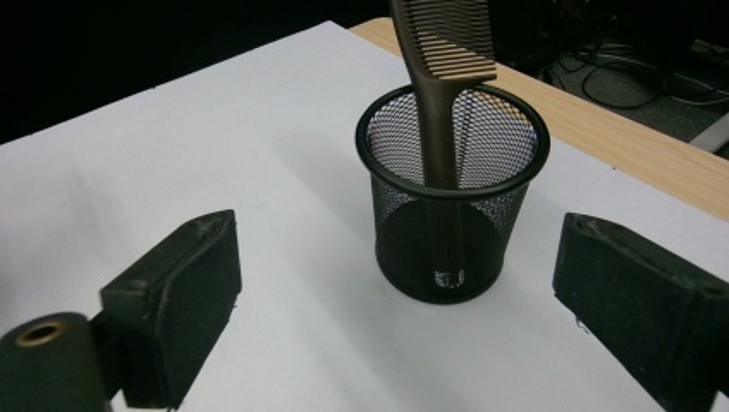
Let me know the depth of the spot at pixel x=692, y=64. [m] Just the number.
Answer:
1.452
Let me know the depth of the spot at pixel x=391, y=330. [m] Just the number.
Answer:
0.216
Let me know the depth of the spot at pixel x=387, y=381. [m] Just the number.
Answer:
0.197
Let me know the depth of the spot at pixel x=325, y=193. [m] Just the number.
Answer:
0.295
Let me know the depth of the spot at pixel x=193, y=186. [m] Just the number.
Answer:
0.313
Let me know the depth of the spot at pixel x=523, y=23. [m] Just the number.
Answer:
1.403
